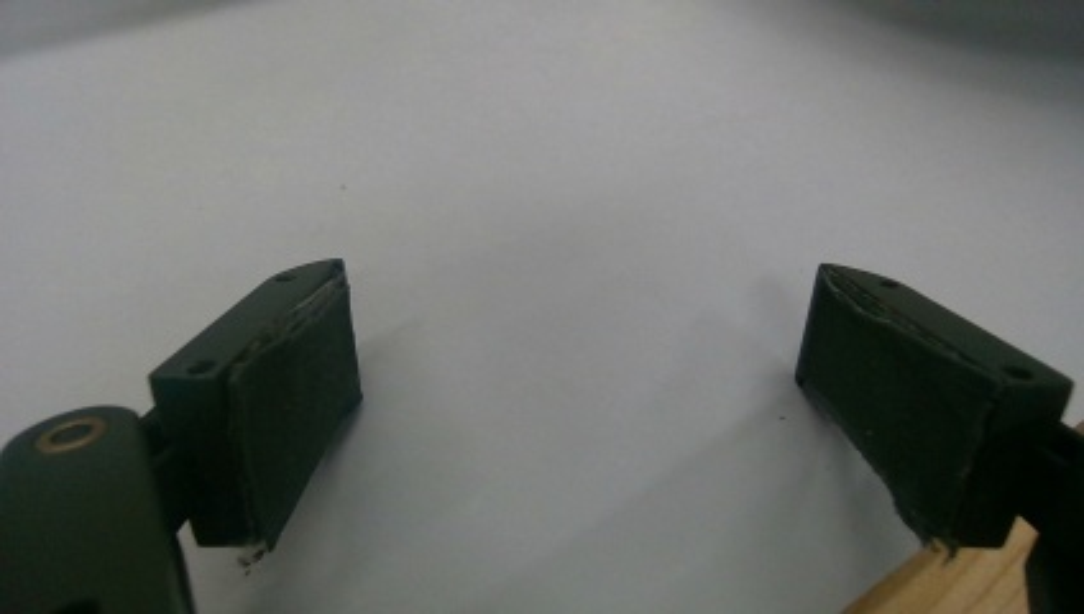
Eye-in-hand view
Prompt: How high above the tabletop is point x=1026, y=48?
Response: Its height is 0 mm.

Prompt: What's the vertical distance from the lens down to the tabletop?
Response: It's 92 mm up.

